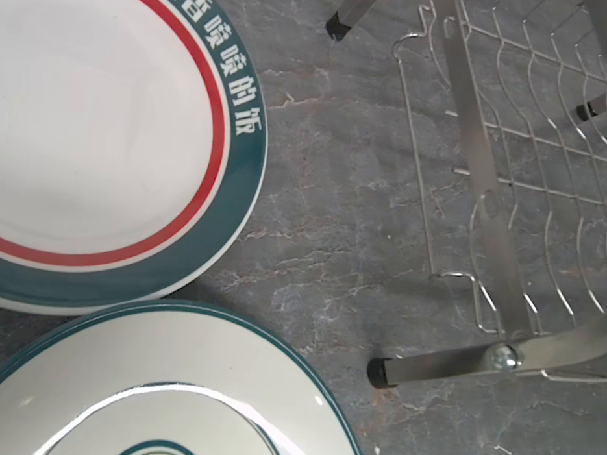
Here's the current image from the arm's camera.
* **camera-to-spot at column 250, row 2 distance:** 296 millimetres
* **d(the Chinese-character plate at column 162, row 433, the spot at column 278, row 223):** 124 millimetres
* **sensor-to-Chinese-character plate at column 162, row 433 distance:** 179 millimetres
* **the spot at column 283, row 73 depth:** 294 millimetres
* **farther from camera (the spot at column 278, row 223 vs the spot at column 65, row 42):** the spot at column 278, row 223
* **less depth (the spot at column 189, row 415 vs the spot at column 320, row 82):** the spot at column 189, row 415
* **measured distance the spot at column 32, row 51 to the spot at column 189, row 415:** 179 millimetres
